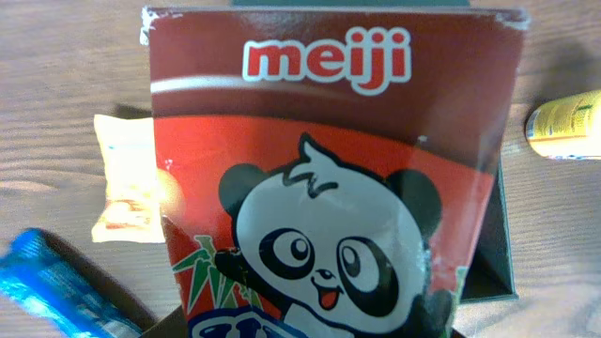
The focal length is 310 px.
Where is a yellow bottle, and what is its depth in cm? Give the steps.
Pixel: (564, 122)
Opposite edges: (562, 99), (562, 159)
Span in the image = 159 − 99 = 60 px
True span ≈ 5.2 cm
Depth = focal length × true span ÷ span in the image = 310 × 5.2 ÷ 60 = 26.9 cm
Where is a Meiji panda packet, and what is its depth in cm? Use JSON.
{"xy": [331, 108], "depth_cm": 5.4}
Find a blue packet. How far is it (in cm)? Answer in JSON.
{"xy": [42, 283], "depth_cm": 28.4}
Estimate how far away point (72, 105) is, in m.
0.315
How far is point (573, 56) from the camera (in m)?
0.298
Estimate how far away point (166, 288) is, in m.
0.317
